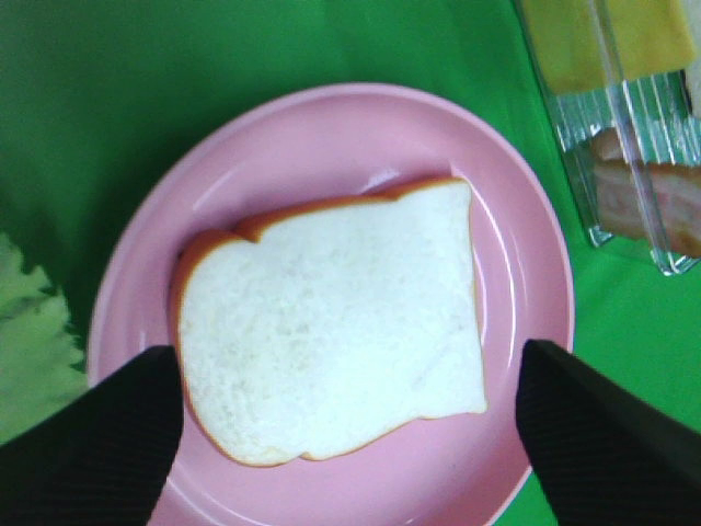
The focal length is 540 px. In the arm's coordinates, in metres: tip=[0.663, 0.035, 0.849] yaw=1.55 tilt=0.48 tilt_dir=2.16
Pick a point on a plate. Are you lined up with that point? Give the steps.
Plate: at (342, 139)
Where the gripper would land: (253, 304)
Error right in the picture ~ 0.040 m
Error up in the picture ~ 0.063 m
Picture right, in the arm's axes = (cos(yaw), sin(yaw)) = (cos(1.55), sin(1.55)) = (0.021, 1.000)
Picture up, in the arm's axes = (-sin(yaw), cos(yaw)) = (-1.000, 0.021)
Move = error right * picture right + error up * picture up = 0.040 * (0.021, 1.000) + 0.063 * (-1.000, 0.021) = (-0.062, 0.041) m
Target = tip + move = (0.663, 0.035) + (-0.062, 0.041) = (0.601, 0.076) m
Distance to move = sqrt((-0.062)**2 + 0.041**2) = 0.074 m
Lined up (within 0.02 m)? 0.074 >= 0.02, so no
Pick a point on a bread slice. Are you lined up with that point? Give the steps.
Bread slice: at (324, 320)
Where the gripper would land: (253, 304)
Error right in the picture ~ 0.028 m
Error up in the picture ~ -0.007 m
Picture right, in the arm's axes = (cos(yaw), sin(yaw)) = (cos(1.55), sin(1.55)) = (0.021, 1.000)
Picture up, in the arm's axes = (-sin(yaw), cos(yaw)) = (-1.000, 0.021)
Move = error right * picture right + error up * picture up = 0.028 * (0.021, 1.000) + (-0.007) * (-1.000, 0.021) = (0.008, 0.028) m
Target = tip + move = (0.663, 0.035) + (0.008, 0.028) = (0.671, 0.063) m
Distance to move = sqrt(0.008**2 + 0.028**2) = 0.029 m
Lined up (within 0.02 m)? 0.029 >= 0.02, so no
